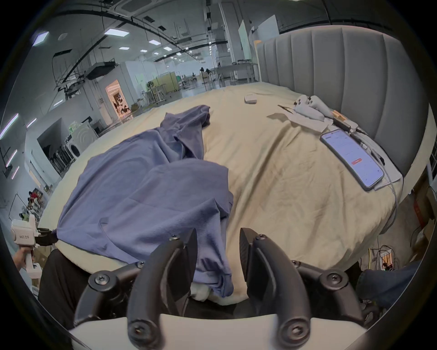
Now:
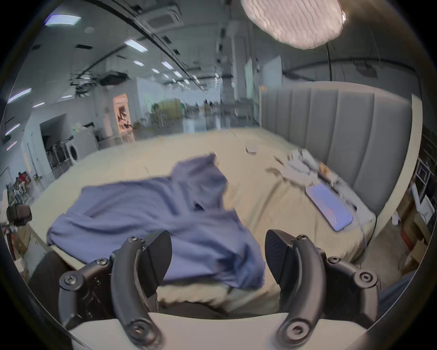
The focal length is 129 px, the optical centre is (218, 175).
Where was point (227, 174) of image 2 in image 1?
[223, 125]
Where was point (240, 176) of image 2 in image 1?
[237, 125]
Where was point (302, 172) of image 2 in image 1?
[313, 119]
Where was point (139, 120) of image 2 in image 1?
[136, 101]
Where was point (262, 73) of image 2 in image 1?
[258, 32]
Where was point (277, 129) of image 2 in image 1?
[279, 80]
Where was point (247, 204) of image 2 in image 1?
[245, 154]
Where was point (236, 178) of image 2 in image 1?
[232, 128]
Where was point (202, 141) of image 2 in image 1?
[196, 102]
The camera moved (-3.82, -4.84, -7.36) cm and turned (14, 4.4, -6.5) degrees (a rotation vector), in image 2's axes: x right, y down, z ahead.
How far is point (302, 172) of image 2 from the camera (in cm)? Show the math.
Same point in image 1: (313, 119)
Lens distortion: too large to triangulate
Estimated depth ≈ 41.4 cm
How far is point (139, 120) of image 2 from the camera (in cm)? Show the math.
Same point in image 1: (136, 101)
Lens distortion: too large to triangulate
Estimated depth ≈ 581.4 cm
